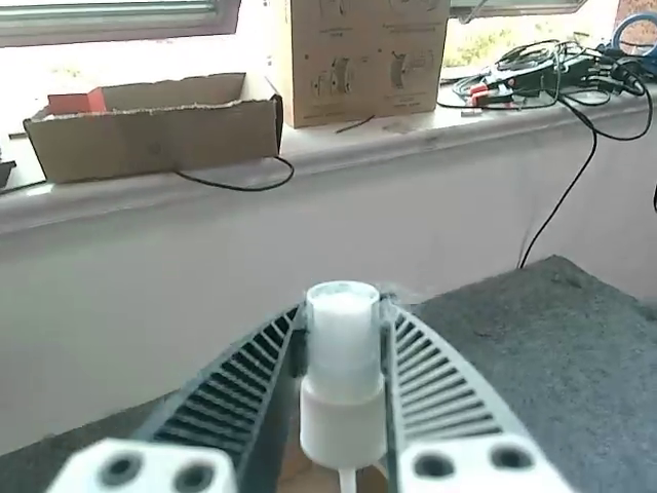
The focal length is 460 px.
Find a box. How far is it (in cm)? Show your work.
Position in the image: (222, 118)
Edges: (30, 141), (281, 113)
Span in the image = √((281 − 30)² + (141 − 113)²) = 253 px
True span ≈ 18.6 cm
Distance = focal length × true span / span in the image = 460 × 18.6 / 253 = 33.8 cm
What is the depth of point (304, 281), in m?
0.546
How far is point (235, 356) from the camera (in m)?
0.112
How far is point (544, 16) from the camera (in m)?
1.053
